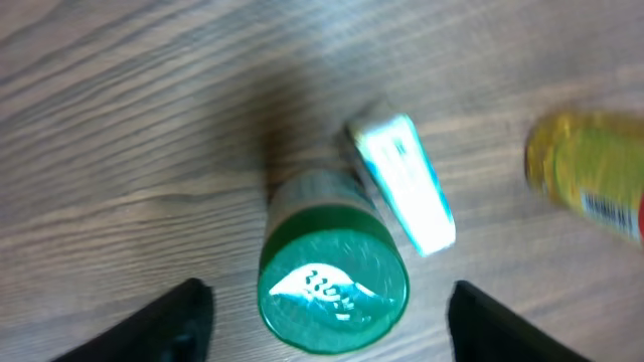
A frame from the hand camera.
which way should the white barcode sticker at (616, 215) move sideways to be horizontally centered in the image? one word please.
left

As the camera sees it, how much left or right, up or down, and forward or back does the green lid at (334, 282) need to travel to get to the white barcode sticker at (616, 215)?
13.9cm right / 2.3cm up / 2.8cm forward

